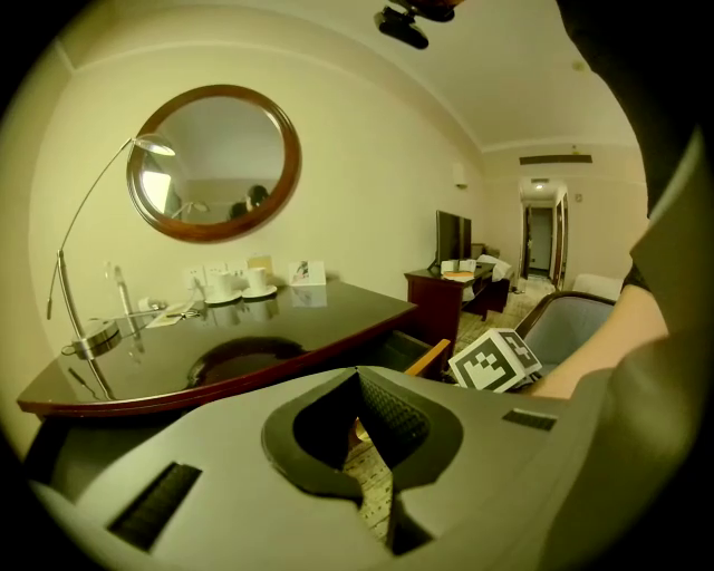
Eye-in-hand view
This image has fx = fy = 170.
From where the camera sits, does the spot at pixel (428, 325) lie nearer than the spot at pixel (489, 210)? yes
between the spot at pixel (441, 244) and the spot at pixel (470, 209) which is further from camera the spot at pixel (470, 209)
What's the 3D distance the spot at pixel (441, 244) to the spot at pixel (232, 158)? approx. 1.42 m
Say whether the spot at pixel (232, 158) sits closer to the lens than the spot at pixel (337, 342) does. no
